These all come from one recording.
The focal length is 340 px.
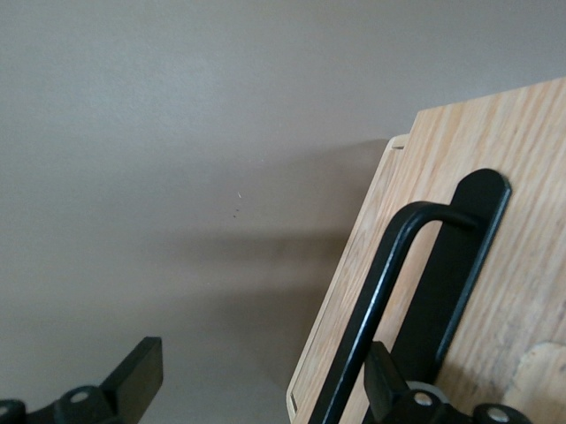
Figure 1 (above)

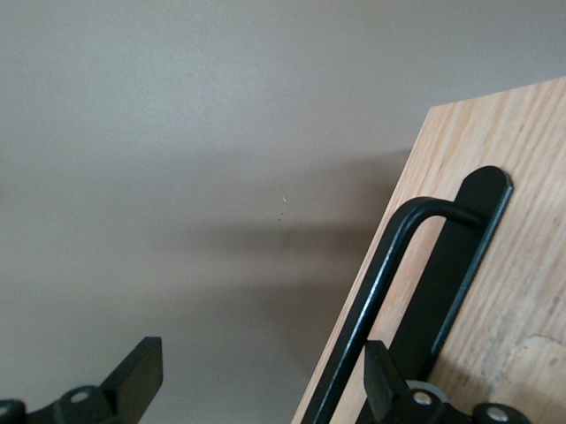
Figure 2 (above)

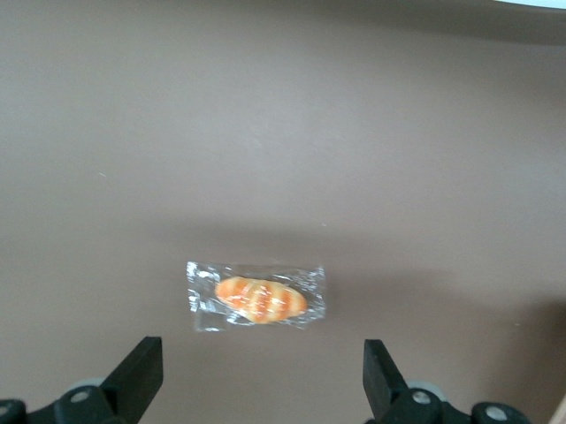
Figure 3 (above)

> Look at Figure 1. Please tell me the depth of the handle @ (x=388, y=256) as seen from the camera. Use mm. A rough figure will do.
The depth is 139 mm.
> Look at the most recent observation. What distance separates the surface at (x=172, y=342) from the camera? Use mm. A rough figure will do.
Its depth is about 533 mm.
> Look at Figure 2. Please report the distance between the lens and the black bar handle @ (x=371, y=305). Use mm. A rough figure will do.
The depth is 140 mm.
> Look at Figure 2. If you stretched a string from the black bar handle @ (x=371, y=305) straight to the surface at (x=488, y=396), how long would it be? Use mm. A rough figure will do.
Roughly 54 mm.
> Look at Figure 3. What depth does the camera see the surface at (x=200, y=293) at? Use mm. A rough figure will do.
I'd say 521 mm.
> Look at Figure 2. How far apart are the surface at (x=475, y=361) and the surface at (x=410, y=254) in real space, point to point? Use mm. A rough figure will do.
~70 mm
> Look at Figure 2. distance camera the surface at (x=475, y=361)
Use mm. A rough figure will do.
I'd say 139 mm.
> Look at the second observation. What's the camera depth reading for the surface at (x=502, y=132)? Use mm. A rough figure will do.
I'd estimate 171 mm.
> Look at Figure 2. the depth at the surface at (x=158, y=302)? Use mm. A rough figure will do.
That's 389 mm.
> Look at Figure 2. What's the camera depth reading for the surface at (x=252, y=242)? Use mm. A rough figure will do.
It's 391 mm away.
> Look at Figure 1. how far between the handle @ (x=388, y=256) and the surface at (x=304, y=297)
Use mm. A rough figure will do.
They're about 282 mm apart.
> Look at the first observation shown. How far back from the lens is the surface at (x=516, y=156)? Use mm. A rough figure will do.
The depth is 154 mm.
